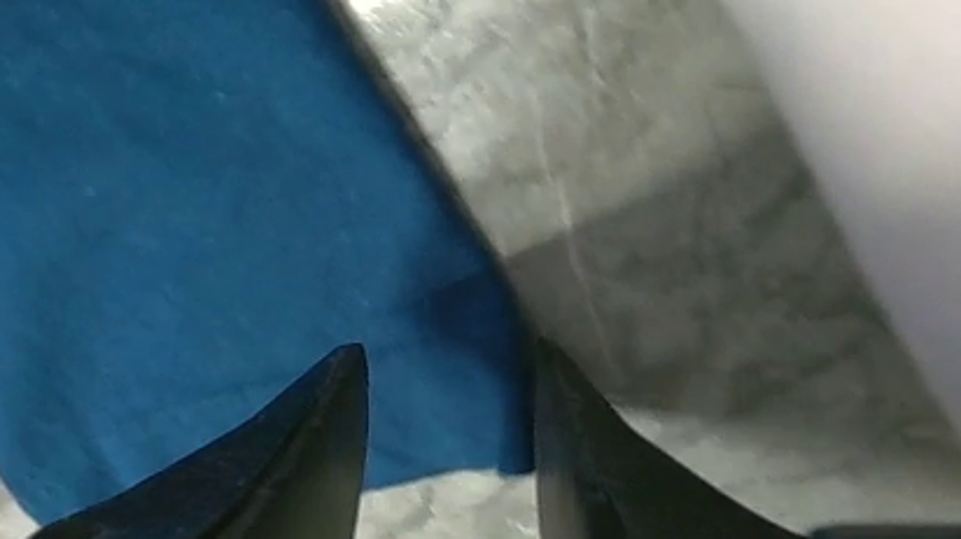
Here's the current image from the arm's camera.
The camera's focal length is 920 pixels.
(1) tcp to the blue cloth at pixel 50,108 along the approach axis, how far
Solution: around 4.7 cm
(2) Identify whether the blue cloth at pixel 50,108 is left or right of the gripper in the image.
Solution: left
